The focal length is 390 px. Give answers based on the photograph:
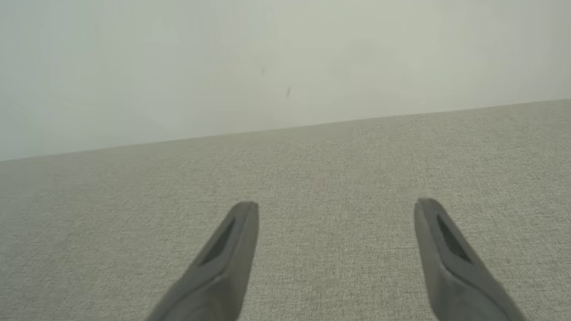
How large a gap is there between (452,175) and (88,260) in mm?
275

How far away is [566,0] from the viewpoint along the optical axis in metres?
0.503

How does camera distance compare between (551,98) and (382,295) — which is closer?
(382,295)

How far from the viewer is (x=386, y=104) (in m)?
0.616

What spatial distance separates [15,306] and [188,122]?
45.4 centimetres

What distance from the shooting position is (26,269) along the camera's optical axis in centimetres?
29.9

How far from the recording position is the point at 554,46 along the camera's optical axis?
20.86 inches

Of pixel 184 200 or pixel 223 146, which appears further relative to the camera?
pixel 223 146

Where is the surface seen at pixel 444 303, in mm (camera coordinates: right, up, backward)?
(34, -31, -77)

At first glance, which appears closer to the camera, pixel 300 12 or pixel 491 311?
pixel 491 311

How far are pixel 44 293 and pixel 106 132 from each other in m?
0.494

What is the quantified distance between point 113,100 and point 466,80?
56.5cm

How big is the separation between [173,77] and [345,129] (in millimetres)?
343

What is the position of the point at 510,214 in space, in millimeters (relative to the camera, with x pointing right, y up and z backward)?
(150, -35, -238)

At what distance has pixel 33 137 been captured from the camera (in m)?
0.757

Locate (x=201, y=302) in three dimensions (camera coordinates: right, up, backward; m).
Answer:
(-0.016, -0.028, -0.079)

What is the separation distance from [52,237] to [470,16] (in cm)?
55.7

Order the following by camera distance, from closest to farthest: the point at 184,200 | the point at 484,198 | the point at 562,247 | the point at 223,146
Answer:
the point at 562,247 → the point at 484,198 → the point at 184,200 → the point at 223,146

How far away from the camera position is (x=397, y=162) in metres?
0.331

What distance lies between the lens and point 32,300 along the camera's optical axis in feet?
0.882

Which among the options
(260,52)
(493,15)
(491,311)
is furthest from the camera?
(260,52)

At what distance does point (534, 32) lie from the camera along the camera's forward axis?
0.528 meters

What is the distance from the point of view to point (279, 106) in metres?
0.653
